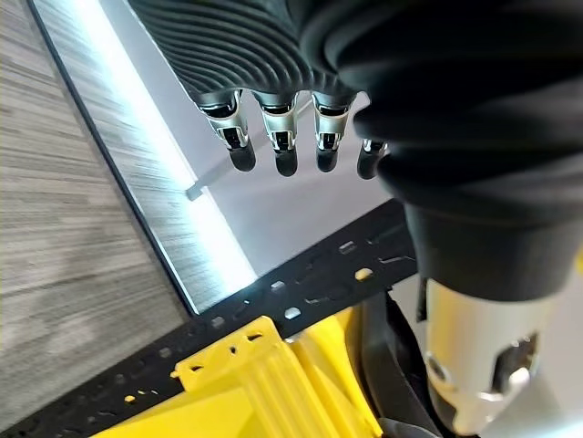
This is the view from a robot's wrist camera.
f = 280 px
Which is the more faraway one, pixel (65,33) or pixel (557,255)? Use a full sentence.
Between pixel (65,33) and pixel (557,255), the object deeper in the scene is pixel (65,33).
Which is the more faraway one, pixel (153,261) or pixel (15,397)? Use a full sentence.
Between pixel (153,261) and pixel (15,397), the object deeper in the scene is pixel (153,261).
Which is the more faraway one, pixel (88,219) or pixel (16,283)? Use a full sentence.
Between pixel (88,219) and pixel (16,283), the object deeper in the scene is pixel (88,219).
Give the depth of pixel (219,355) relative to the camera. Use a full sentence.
The z-distance from the camera to pixel (219,355) is 19.3 cm.
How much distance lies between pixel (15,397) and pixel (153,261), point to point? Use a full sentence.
A straight line from pixel (15,397) to pixel (153,261) would be 46.6 cm long.
